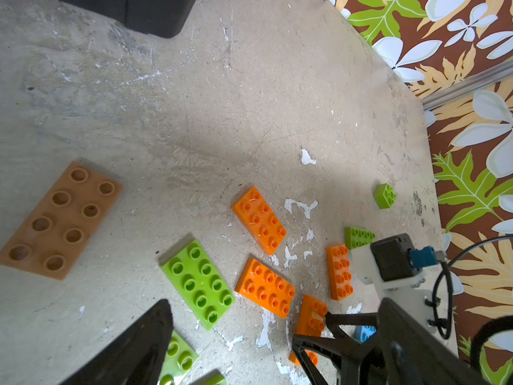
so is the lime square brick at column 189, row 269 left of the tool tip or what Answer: yes
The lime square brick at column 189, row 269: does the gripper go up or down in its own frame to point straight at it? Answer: down
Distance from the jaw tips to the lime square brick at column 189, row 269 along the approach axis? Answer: 2.6 in
